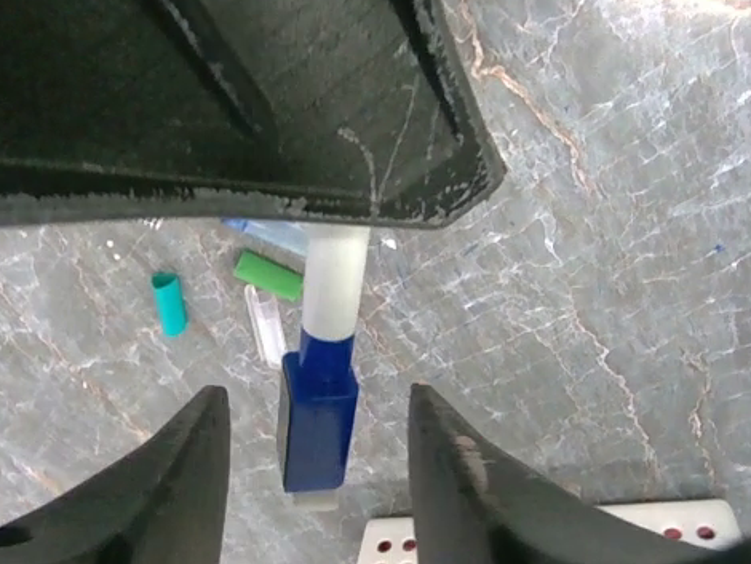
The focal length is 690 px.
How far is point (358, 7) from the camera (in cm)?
7.8
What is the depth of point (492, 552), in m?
0.07
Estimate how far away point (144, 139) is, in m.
0.07
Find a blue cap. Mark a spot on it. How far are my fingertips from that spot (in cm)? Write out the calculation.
Where the fingertips would meet: pixel (318, 397), depth ≈ 14.9 cm
Blue cap: pixel (173, 315), depth ≈ 33.3 cm
Forward = object depth - fingertip depth = 33.3 - 14.9 = 18.4 cm
Right of the fingertips ≈ -7.2 cm
Down from the fingertips ≈ -1.6 cm
Total distance = sqrt(forward^2 + right^2 + down^2) = sqrt(18.4^2 + (-7.2)^2 + (-1.6)^2) = 19.8 cm
